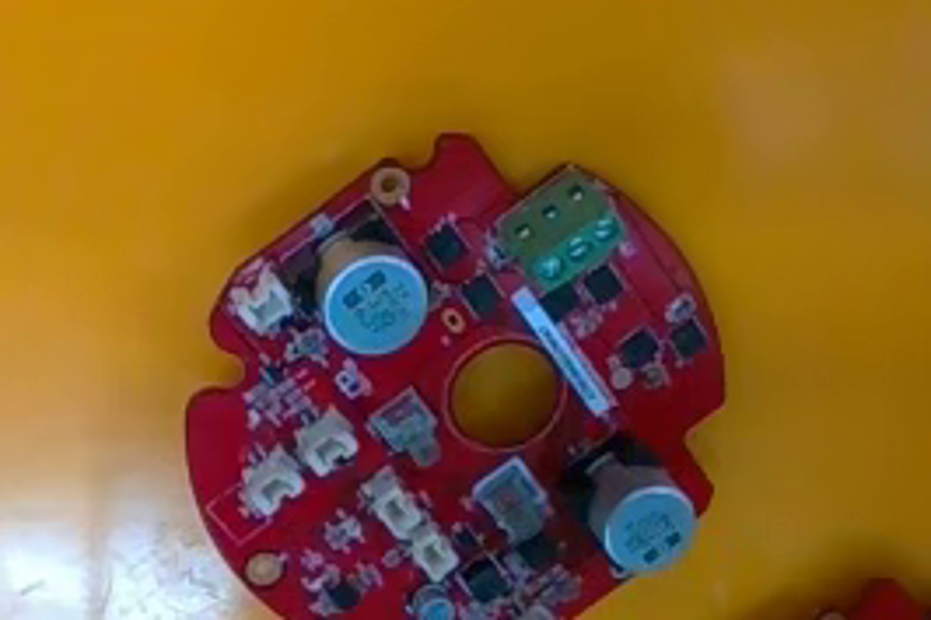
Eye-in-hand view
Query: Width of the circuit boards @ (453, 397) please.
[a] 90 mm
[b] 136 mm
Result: [a]
